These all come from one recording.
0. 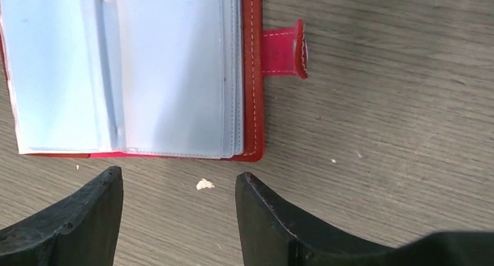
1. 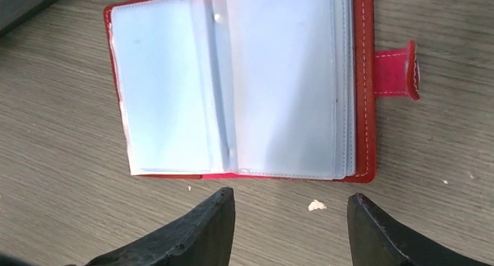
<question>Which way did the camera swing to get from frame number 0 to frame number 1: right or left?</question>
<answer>left</answer>
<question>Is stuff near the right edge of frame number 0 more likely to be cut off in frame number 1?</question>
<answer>yes</answer>
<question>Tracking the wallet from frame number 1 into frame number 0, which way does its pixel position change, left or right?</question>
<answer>left</answer>
